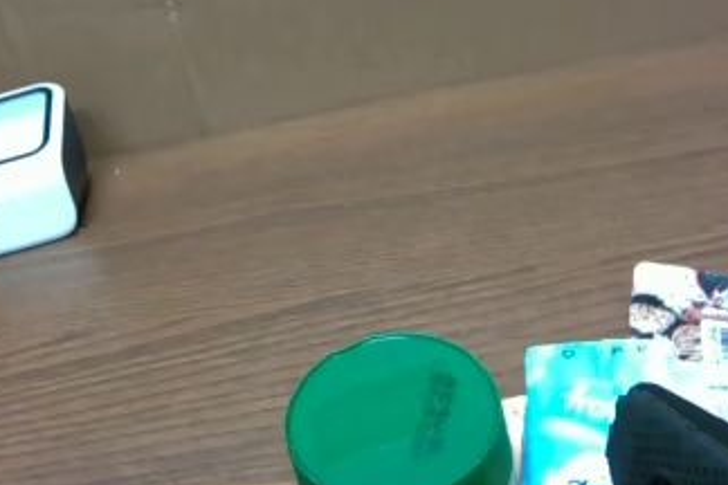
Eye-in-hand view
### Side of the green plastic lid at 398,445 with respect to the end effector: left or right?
Horizontally, the green plastic lid at 398,445 is offset from the gripper to the right.

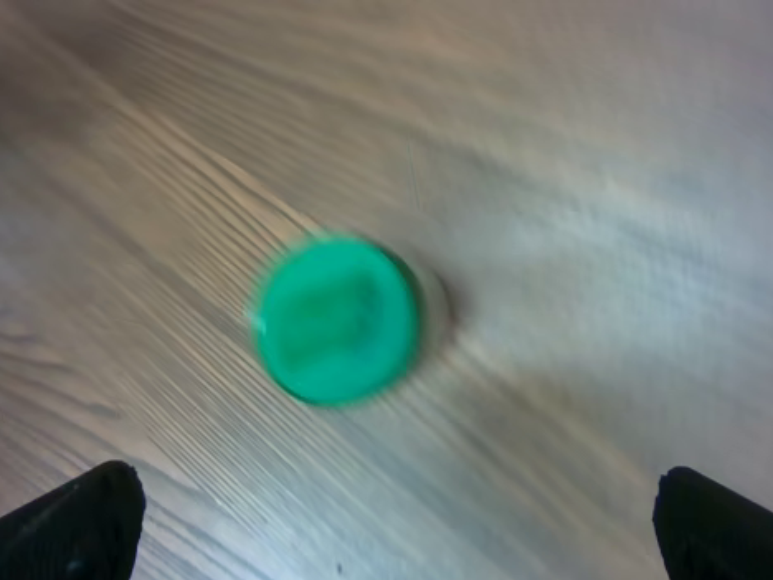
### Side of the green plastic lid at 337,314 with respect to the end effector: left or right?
Horizontally, the green plastic lid at 337,314 is offset from the gripper to the left.

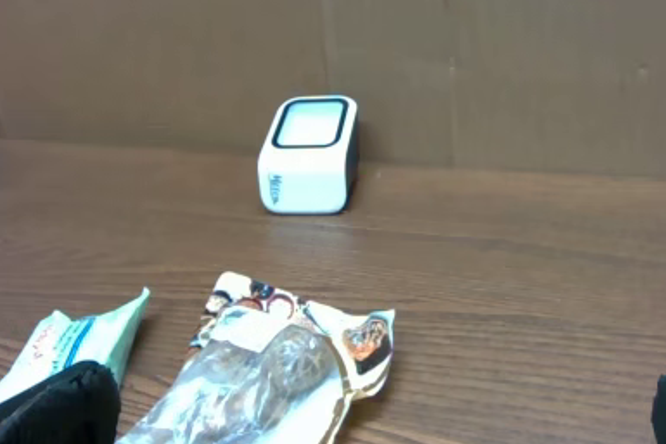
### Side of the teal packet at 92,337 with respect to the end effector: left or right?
Horizontally, the teal packet at 92,337 is offset from the gripper to the left.

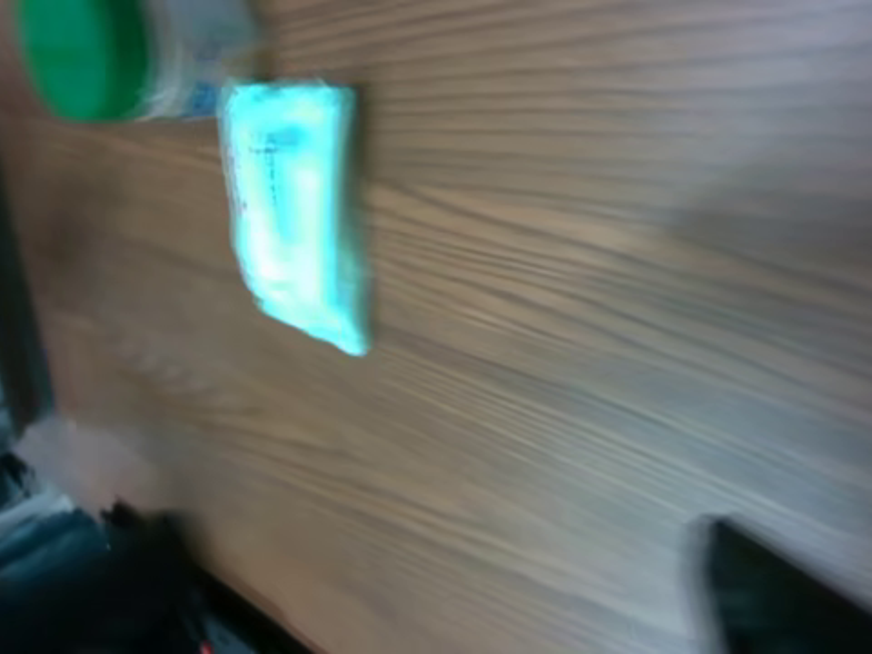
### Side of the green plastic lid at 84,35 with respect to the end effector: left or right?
Horizontally, the green plastic lid at 84,35 is offset from the gripper to the left.

